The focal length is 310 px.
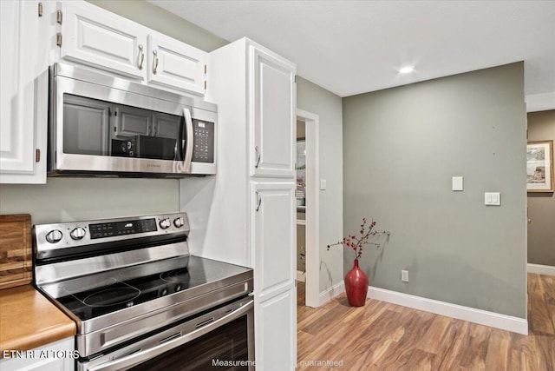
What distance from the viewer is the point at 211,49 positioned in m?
2.30

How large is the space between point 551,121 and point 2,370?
605 centimetres

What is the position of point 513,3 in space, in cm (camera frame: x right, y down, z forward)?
(144, -111, 191)

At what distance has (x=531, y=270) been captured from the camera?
4559 millimetres

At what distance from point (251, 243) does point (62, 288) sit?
0.88 metres

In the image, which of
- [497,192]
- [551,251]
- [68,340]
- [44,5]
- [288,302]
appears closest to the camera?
[68,340]

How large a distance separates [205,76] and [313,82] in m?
1.69

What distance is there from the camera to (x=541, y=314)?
3.14 metres

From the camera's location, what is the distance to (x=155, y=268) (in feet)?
5.68

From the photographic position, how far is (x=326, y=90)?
3.59 meters

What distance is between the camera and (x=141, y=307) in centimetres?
119

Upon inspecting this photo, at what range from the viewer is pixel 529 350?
247 centimetres

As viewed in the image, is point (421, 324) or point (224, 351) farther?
point (421, 324)

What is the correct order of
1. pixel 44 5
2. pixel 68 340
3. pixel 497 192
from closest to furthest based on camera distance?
pixel 68 340, pixel 44 5, pixel 497 192

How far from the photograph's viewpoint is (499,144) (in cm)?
288

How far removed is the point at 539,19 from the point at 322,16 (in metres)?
1.46

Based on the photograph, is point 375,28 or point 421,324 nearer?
point 375,28

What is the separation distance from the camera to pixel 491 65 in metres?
2.87

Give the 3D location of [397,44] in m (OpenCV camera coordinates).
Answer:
(0.95, -1.11, 2.47)

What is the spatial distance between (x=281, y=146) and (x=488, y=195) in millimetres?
2206

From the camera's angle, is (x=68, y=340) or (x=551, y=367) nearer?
(x=68, y=340)

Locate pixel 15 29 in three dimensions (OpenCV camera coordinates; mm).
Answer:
(-1019, -606, 1214)

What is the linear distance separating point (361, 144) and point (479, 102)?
1.23 m
